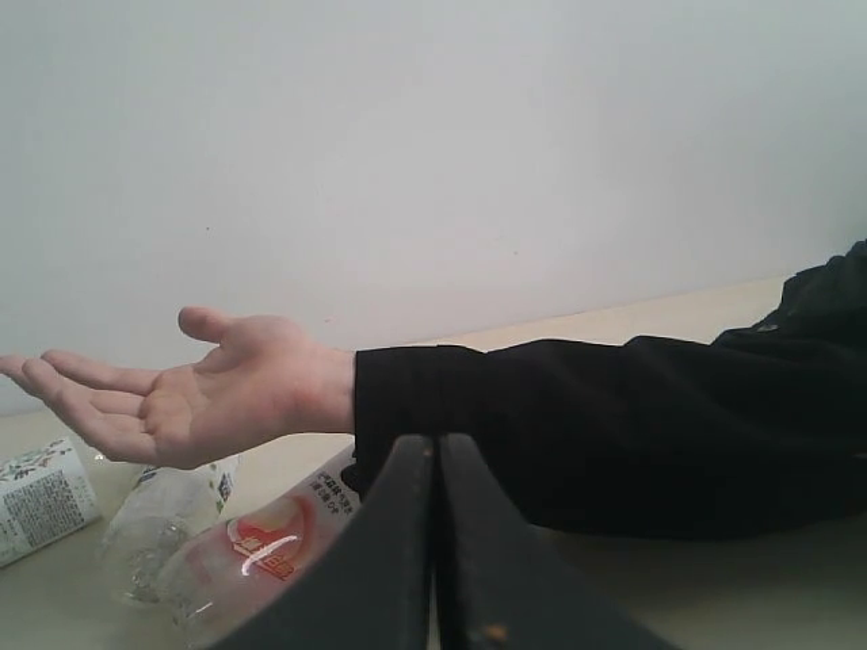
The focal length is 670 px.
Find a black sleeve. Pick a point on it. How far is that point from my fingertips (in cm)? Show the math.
Where the fingertips would meet: at (440, 485), depth ≈ 12.0 cm
Black sleeve: at (648, 436), depth ≈ 29.0 cm
Ahead = object depth − fingertip depth = 29.0 − 12.0 = 17.0 cm
Right of the fingertips ≈ 9.2 cm
Down from the fingertips ≈ 2.6 cm
Distance = √(ahead² + right² + down²) = √(17.0² + 9.2² + 2.6²) = 19.5 cm
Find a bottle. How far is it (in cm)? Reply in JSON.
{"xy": [172, 504], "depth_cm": 40.7}
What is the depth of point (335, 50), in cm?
56.9
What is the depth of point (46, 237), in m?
0.617
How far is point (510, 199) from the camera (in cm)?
63.8
